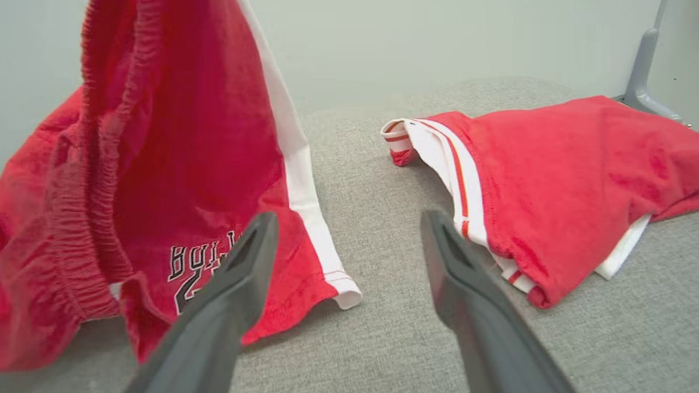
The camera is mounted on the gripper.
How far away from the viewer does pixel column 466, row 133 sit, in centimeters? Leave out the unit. 24.7
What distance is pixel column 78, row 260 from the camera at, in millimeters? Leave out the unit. 159
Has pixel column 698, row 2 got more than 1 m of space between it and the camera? Yes.
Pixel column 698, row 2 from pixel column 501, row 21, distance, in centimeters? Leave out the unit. 169.9
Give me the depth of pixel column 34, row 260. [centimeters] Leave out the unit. 15.9
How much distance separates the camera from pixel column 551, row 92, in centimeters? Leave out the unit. 39.6
